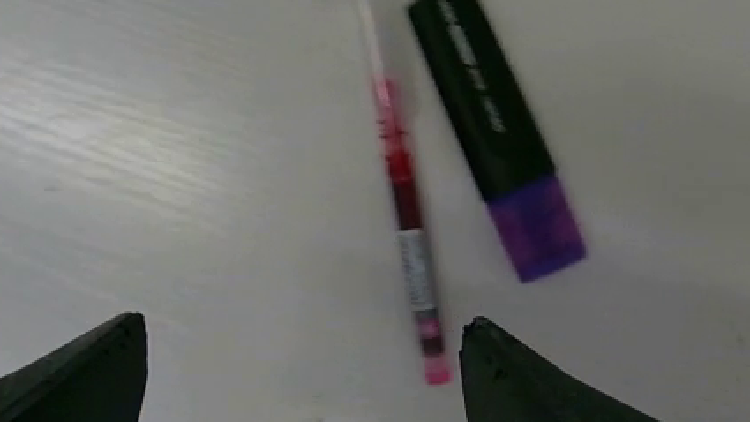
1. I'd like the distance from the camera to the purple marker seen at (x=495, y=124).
23.1 cm
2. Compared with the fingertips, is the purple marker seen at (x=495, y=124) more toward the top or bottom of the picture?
top
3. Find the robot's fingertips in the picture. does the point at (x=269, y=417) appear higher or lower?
lower
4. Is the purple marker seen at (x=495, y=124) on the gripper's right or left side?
right
